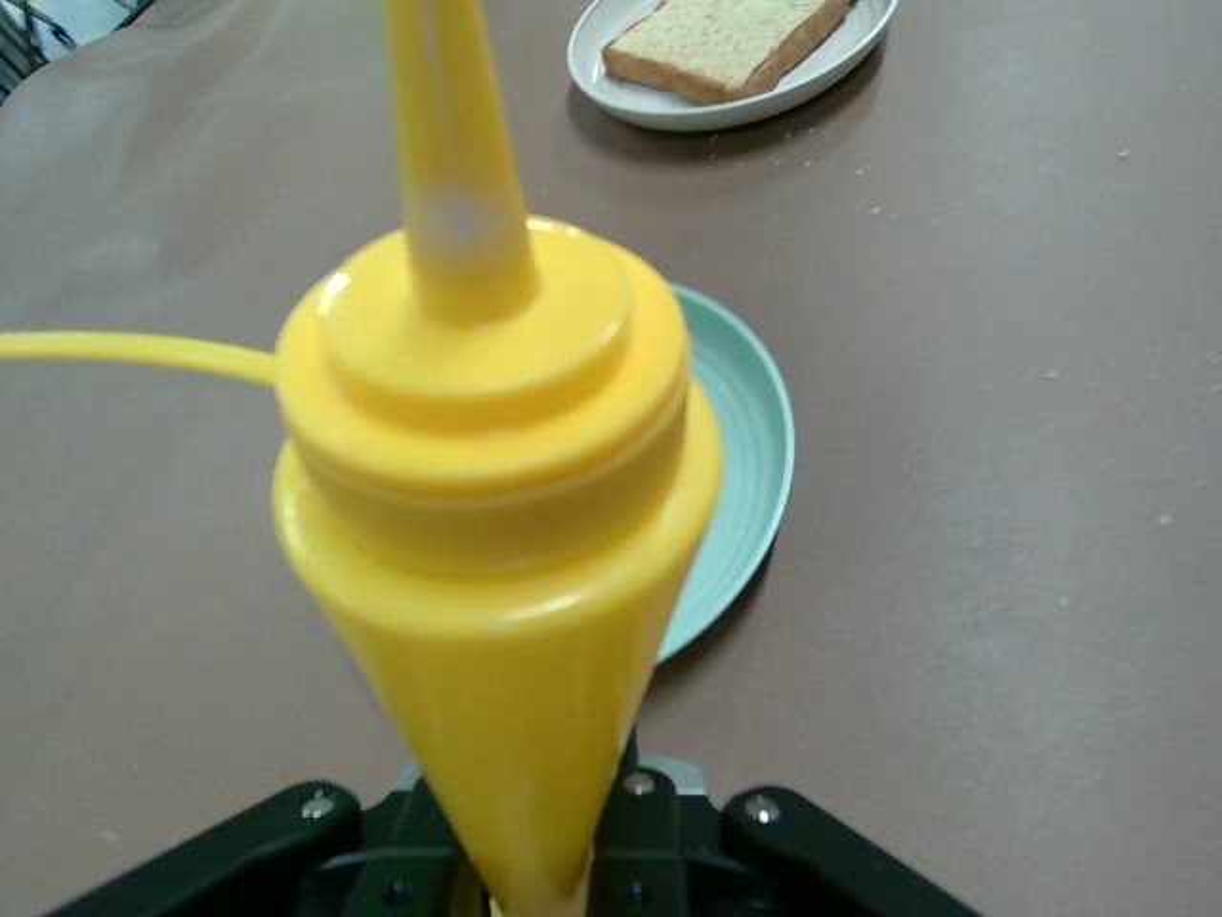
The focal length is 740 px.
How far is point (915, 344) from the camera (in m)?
0.315
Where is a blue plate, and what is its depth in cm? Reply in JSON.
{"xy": [736, 371], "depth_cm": 31.1}
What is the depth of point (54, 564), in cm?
38.0
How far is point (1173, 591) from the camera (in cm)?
24.0
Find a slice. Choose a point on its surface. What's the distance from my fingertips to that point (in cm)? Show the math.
Where the fingertips would meet: at (567, 730), depth ≈ 16.4 cm
Slice: at (711, 52), depth ≈ 42.7 cm
Ahead = object depth − fingertip depth = 42.7 − 16.4 = 26.3 cm
Right of the fingertips ≈ 6.6 cm
Down from the fingertips ≈ -29.8 cm
Straight-line distance = √(ahead² + right² + down²) = √(26.3² + 6.6² + (-29.8)²) = 40.3 cm
